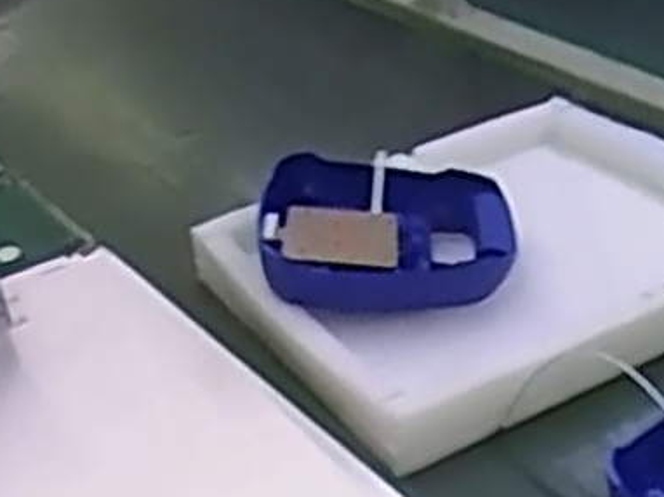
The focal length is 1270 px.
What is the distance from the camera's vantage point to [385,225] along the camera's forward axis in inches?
36.57

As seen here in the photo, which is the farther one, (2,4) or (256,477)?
(2,4)

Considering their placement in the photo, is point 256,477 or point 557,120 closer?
point 256,477

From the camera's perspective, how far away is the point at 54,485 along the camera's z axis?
87.2 cm

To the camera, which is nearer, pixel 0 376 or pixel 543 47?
pixel 0 376

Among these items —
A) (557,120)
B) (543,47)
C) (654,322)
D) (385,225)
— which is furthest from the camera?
(543,47)

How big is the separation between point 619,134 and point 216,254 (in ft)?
1.150

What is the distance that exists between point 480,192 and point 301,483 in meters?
0.250

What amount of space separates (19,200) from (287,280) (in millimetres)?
281

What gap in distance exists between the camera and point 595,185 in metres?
1.015

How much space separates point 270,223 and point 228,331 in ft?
0.472

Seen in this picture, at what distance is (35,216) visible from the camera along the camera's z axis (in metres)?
1.019

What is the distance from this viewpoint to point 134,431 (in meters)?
0.872

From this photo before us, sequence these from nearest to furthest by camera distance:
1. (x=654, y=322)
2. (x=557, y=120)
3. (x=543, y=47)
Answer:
(x=654, y=322), (x=557, y=120), (x=543, y=47)

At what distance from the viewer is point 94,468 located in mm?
878

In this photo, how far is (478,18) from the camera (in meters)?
1.429

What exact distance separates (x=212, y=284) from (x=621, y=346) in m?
0.304

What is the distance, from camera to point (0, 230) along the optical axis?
1012mm

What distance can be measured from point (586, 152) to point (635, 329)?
0.853 ft

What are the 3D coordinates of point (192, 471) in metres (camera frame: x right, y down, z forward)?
(-0.097, 0.154, 0.885)

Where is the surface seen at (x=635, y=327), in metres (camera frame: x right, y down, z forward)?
(0.194, 0.050, 0.816)

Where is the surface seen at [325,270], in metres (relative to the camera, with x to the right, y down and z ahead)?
(-0.004, 0.015, 0.857)

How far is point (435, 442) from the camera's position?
0.773 meters
